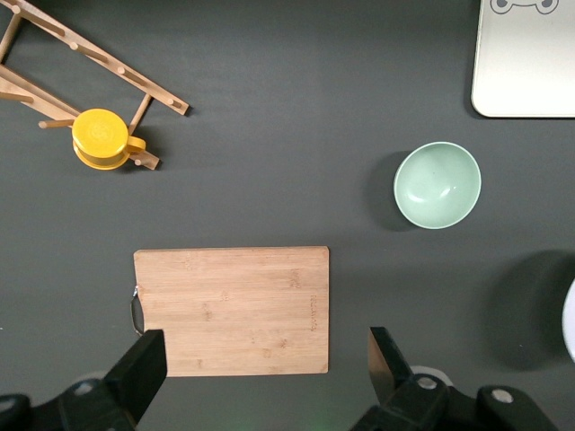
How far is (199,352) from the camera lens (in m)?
0.62

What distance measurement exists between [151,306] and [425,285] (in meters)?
0.48

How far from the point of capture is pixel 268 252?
1.932 feet

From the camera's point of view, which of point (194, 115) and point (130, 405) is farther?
point (194, 115)

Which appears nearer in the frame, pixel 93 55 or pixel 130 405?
pixel 130 405

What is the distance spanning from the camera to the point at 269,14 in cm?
52.8

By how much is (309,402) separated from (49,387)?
48.7cm

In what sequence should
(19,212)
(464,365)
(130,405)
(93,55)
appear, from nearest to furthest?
(130,405)
(93,55)
(19,212)
(464,365)

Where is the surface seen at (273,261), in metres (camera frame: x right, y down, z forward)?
(-0.028, 0.072, 0.591)

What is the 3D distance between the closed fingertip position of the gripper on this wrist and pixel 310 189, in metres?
0.43

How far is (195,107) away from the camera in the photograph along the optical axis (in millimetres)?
552

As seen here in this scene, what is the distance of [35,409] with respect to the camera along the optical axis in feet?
0.34

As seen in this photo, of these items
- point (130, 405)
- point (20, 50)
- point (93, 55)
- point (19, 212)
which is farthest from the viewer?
point (19, 212)

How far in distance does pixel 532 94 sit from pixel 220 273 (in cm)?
58.8

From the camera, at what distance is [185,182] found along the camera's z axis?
57.5 cm

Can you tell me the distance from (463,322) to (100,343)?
0.67 meters

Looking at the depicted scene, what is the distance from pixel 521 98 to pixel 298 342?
55.3 cm

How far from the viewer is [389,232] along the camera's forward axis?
0.60m

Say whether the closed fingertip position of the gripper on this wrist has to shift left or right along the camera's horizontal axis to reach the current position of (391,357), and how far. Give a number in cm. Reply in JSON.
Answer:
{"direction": "right", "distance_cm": 4.6}

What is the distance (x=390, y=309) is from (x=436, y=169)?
0.26 metres

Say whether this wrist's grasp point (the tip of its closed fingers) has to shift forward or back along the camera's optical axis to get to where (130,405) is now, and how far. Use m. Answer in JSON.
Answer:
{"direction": "back", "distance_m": 0.045}

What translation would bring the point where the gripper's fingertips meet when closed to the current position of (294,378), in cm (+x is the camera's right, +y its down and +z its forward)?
(1.8, 23.7, 48.7)

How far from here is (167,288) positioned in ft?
1.96

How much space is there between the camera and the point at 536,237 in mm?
607

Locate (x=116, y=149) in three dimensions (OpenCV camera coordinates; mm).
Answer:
(-233, -94, 465)

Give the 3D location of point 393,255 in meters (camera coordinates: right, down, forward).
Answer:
(0.180, 0.063, 0.608)

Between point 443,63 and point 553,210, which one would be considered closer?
point 443,63
